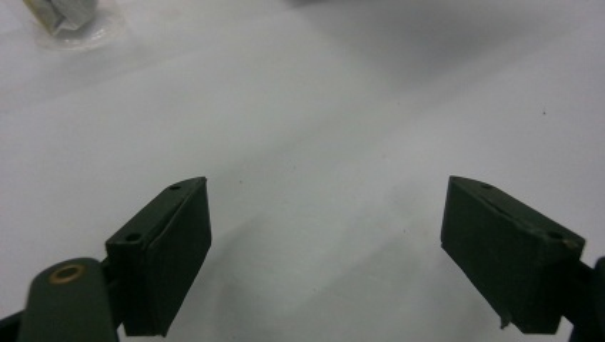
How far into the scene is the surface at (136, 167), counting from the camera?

~0.130m

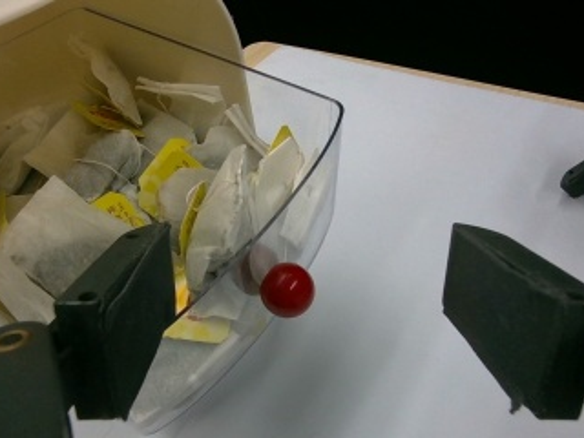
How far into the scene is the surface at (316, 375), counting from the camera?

~0.237m

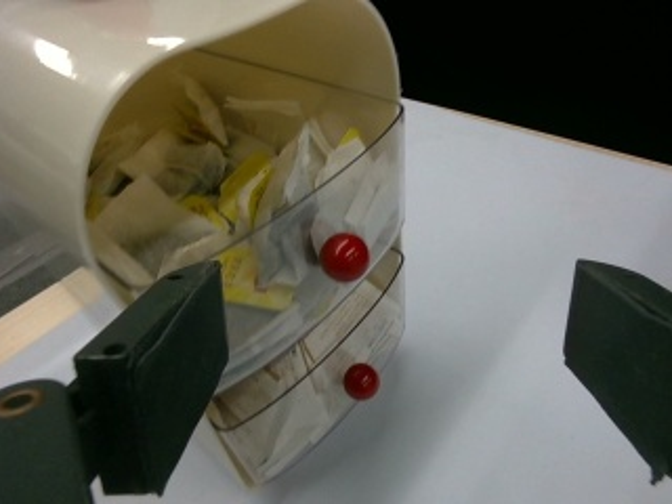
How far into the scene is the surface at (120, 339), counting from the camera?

~0.069m

